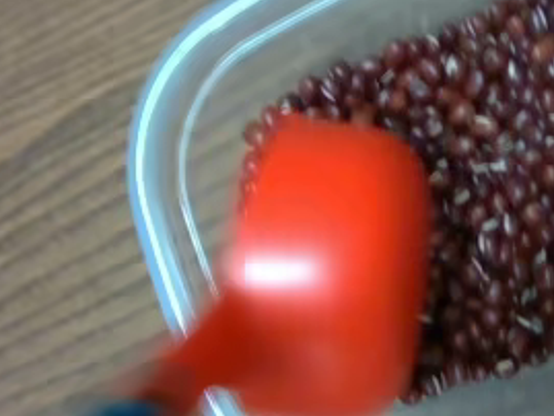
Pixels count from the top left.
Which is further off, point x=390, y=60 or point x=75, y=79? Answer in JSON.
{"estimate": "point x=75, y=79"}

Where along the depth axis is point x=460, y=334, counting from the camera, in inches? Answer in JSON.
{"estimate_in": 6.6}

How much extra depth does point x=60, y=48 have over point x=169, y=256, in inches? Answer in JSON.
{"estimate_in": 4.0}

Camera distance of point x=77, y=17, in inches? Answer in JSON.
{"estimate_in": 9.9}

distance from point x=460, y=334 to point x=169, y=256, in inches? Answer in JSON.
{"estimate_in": 2.9}

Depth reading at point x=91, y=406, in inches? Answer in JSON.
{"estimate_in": 9.8}

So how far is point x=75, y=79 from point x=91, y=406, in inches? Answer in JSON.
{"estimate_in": 4.6}

